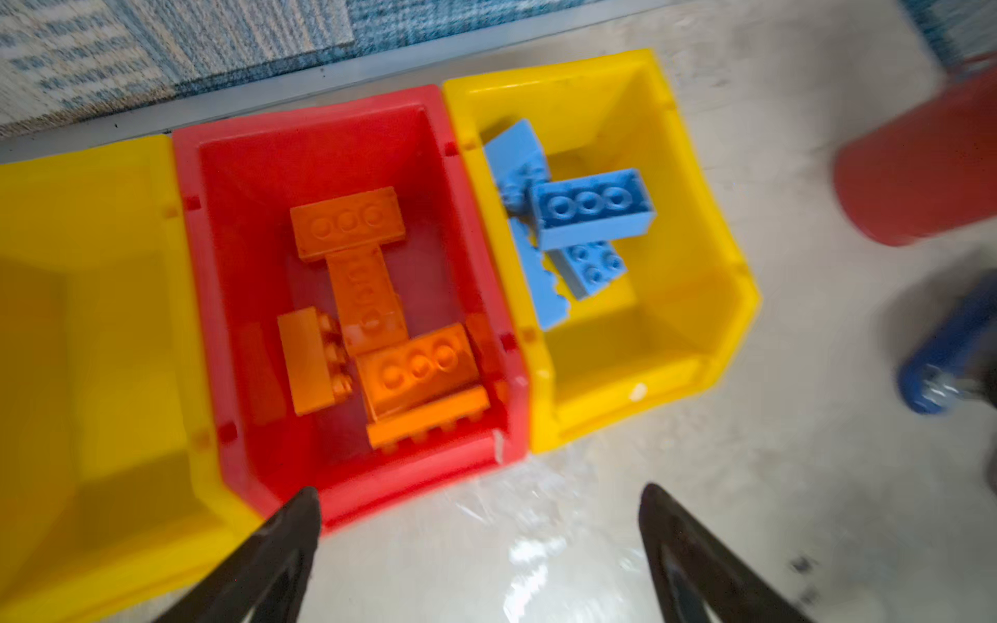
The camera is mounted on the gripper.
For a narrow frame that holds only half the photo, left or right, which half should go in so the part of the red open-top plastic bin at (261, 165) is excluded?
right
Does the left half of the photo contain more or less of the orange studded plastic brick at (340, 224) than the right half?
more
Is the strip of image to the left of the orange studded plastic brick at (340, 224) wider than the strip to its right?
no
